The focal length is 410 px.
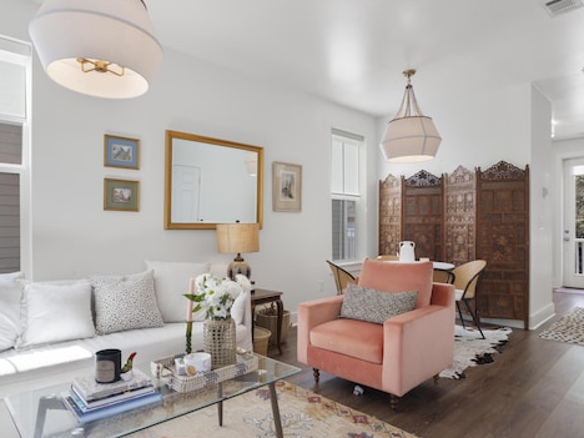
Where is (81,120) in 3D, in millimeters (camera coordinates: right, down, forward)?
(-1698, -792, 3189)

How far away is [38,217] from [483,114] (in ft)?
16.9

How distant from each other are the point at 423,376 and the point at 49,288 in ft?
8.60

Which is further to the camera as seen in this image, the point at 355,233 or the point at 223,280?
the point at 355,233

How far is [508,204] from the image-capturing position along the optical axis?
5.13 meters

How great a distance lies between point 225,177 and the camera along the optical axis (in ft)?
13.9

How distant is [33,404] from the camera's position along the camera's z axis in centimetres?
158

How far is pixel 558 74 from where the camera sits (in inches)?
188

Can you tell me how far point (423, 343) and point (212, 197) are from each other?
7.90 ft

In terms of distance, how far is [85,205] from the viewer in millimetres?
3184

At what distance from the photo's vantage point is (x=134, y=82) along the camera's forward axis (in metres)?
1.91

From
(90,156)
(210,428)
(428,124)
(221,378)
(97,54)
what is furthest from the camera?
(428,124)

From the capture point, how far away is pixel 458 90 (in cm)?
528

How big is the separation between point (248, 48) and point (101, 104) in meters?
1.45

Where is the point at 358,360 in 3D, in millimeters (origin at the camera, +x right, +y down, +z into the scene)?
(453, 973, 2787)

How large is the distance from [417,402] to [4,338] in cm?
271

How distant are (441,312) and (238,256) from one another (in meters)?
1.86

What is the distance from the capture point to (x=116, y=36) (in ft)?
4.84

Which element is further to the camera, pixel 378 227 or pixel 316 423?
pixel 378 227

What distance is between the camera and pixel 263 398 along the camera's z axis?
279 cm

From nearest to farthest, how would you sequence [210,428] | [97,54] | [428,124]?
[97,54] → [210,428] → [428,124]

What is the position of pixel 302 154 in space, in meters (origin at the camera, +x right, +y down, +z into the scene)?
(0.12, -0.80, 5.12)
